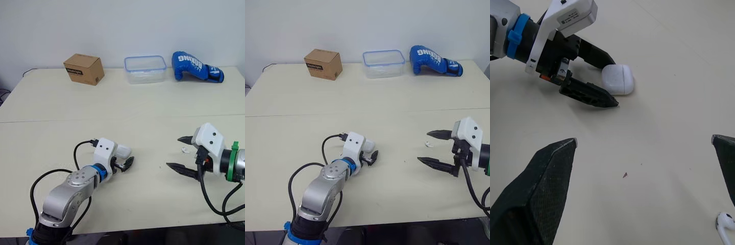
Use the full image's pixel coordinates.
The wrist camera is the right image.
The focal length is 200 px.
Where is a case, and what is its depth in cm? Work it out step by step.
Pixel: (617, 79)
Edge pixels: (601, 80), (633, 80)
Span in the image = 633 - 601 = 32 px
Physical span ≈ 4.5 cm
Depth = focal length · physical span / span in the image = 200 · 4.5 / 32 = 28.1 cm
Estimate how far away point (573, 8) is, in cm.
18.2
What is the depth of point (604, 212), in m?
0.184
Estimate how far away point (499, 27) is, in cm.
19.9
